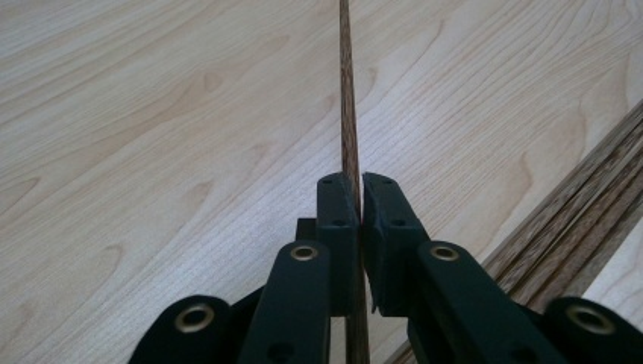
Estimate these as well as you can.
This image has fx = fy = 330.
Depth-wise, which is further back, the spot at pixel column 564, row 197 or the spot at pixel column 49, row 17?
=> The spot at pixel column 49, row 17
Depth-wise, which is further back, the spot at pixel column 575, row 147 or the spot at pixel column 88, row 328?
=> The spot at pixel column 575, row 147
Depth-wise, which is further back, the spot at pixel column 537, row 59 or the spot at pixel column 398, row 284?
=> The spot at pixel column 537, row 59
